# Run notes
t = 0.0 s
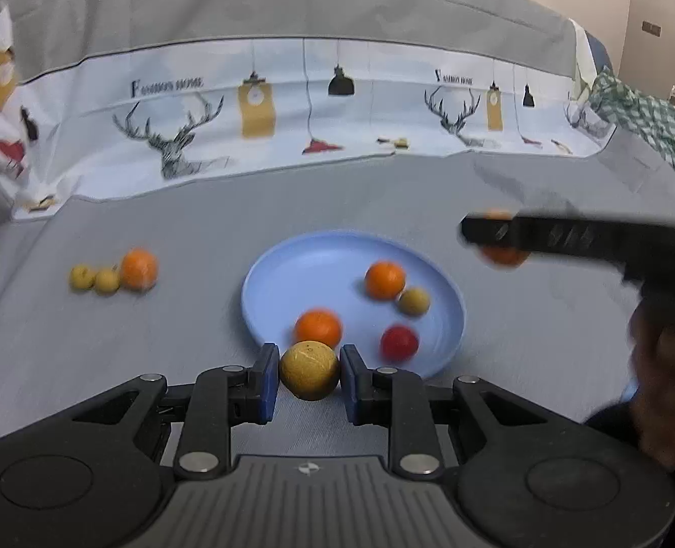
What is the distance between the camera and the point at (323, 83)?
Around 25.3 in.
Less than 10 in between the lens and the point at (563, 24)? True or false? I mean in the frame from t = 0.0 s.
False.
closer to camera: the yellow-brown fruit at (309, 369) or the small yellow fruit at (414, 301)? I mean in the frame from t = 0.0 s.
The yellow-brown fruit.
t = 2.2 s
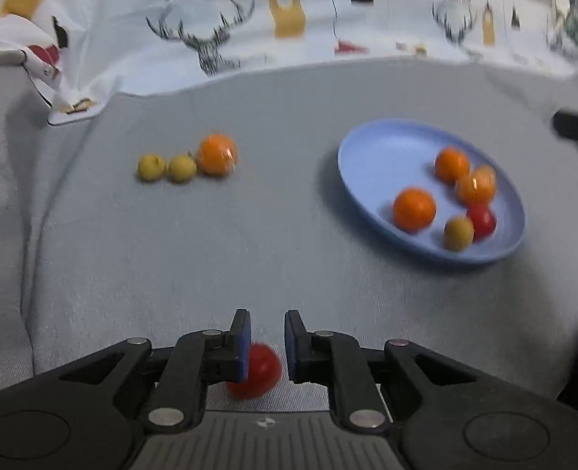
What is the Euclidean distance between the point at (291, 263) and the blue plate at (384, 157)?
Around 6.7 in.
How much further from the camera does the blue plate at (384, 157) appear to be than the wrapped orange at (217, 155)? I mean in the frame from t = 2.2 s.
Around 1.8 in.
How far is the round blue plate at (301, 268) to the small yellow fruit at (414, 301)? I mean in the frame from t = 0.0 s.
Around 4.7 in.
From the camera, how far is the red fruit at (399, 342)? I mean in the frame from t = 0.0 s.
Around 11.5 in.
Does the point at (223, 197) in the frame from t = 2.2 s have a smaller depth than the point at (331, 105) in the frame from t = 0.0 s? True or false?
True.
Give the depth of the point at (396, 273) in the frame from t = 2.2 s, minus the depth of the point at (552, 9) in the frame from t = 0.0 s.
-23.2 in.
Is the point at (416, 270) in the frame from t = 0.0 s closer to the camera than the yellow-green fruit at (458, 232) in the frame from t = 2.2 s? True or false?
False.
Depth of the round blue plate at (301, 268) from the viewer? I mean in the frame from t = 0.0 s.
Around 14.9 in.
